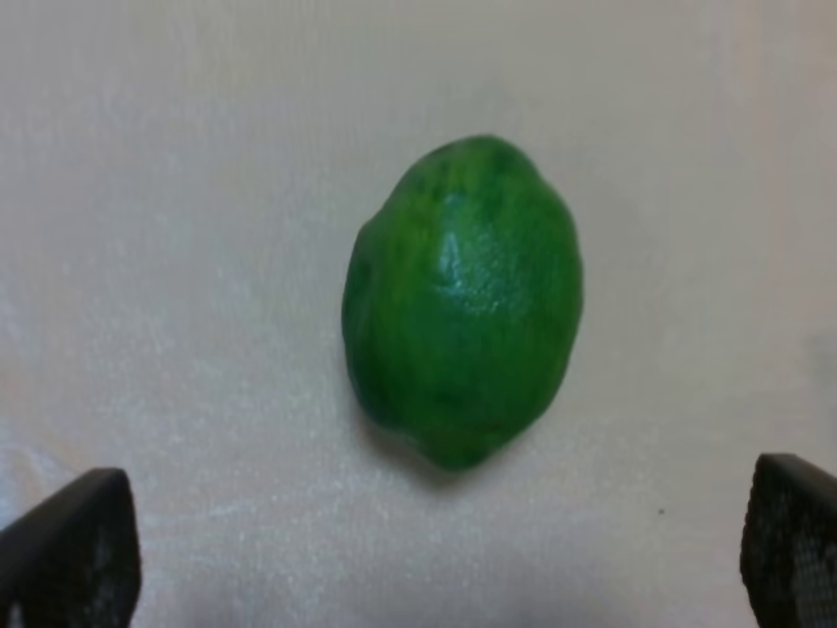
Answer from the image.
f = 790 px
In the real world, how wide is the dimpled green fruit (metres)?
0.064

